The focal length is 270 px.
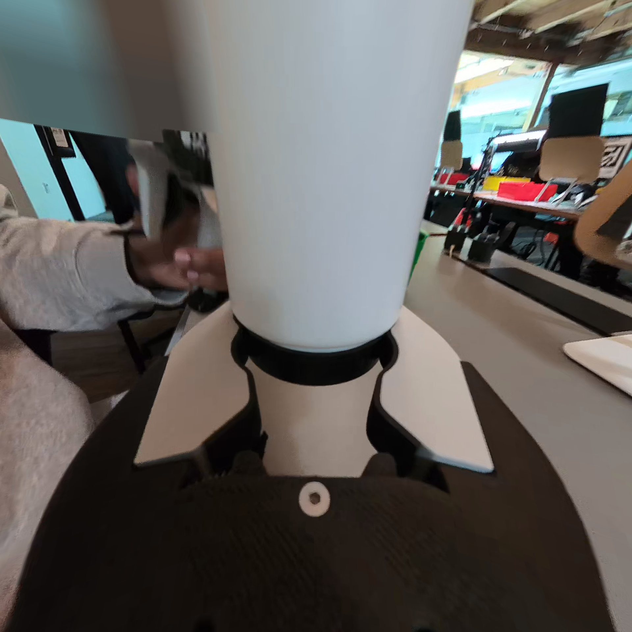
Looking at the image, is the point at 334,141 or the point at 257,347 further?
the point at 257,347

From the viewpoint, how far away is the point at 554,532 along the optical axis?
0.050 meters

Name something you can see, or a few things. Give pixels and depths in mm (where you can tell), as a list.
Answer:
- black strip (547, 294): 498 mm
- bottle (321, 188): 64 mm
- black band (314, 366)

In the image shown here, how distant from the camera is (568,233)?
157.2cm

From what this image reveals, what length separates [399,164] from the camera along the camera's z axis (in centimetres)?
6.5

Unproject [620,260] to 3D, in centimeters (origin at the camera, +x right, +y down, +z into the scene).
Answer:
(31.8, -5.8, 27.7)

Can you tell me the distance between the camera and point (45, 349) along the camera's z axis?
0.333m

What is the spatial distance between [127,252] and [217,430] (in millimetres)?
221

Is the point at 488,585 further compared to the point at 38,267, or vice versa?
the point at 38,267

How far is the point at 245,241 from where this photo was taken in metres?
0.077

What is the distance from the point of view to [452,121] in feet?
7.484

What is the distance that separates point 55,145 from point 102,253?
0.623 meters

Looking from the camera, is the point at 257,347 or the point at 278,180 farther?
the point at 257,347

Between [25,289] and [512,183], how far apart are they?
2.495 metres

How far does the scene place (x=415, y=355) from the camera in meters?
0.093

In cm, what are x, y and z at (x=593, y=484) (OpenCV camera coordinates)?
(21.2, 12.9, 20.2)

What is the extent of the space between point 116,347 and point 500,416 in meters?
1.758

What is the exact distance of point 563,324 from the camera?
0.405m
